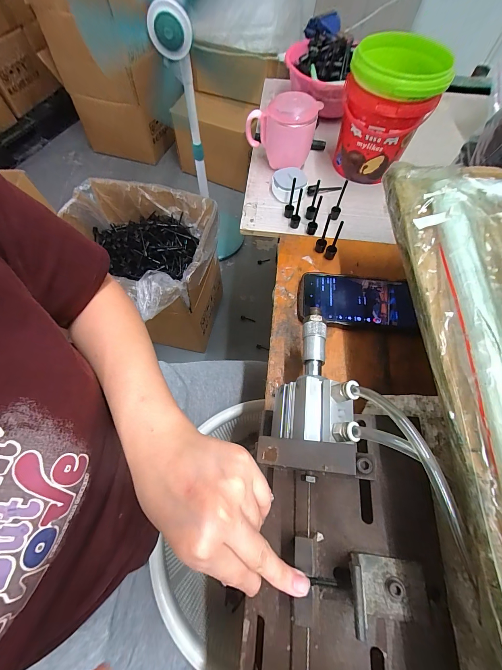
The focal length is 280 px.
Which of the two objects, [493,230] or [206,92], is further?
[206,92]

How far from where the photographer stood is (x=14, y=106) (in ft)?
5.204

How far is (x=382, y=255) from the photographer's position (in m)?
0.418

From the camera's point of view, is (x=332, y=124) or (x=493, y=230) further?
(x=332, y=124)

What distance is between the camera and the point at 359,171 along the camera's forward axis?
470mm

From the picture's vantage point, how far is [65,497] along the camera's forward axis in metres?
0.189

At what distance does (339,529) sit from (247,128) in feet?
1.822

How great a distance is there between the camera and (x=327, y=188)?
478 mm

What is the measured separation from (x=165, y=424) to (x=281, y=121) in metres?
0.457

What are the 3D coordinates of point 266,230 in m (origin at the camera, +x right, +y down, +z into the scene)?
(0.024, -0.165, 0.442)

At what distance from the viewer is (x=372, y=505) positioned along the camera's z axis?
0.234 m

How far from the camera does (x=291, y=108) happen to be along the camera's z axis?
413 millimetres

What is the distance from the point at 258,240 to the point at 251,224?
94.8cm

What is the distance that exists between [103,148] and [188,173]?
583 millimetres

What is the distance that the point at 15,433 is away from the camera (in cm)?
16.7

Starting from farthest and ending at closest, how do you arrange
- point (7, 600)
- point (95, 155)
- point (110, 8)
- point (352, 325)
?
point (95, 155)
point (110, 8)
point (352, 325)
point (7, 600)

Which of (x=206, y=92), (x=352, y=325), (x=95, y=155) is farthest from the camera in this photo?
(x=95, y=155)

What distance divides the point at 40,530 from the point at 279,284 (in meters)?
0.336

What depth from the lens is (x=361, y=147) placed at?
1.438 ft

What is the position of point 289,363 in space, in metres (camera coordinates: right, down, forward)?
(0.046, 0.034, 0.335)

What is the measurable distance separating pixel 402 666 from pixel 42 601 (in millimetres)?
256

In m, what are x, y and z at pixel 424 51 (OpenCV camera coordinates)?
(0.246, -0.403, 0.398)
